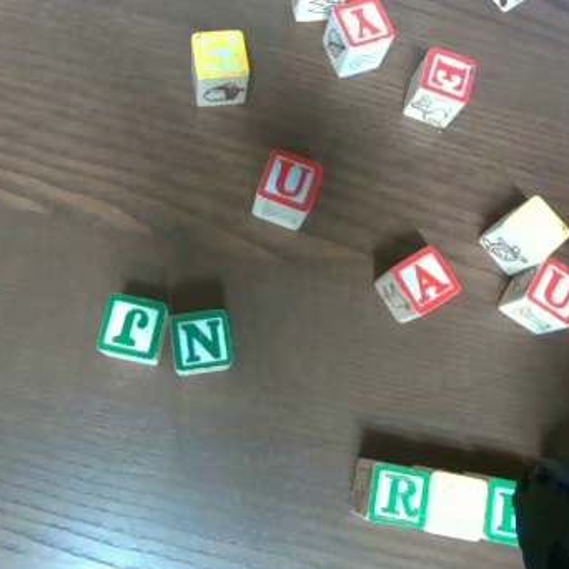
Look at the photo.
Seen from the camera, does reaching the yellow-topped cube near 218,59 from its left put the hand between the green-edged cube near 499,529 and the yellow-topped cube near 218,59?
Answer: no
Was the camera aimed too far left to have the green-faced cube near 133,318 centred?
Answer: no
To shift the view from the green-edged cube near 499,529 toward the yellow-topped cube near 218,59, should the camera pan right or left?
Answer: left
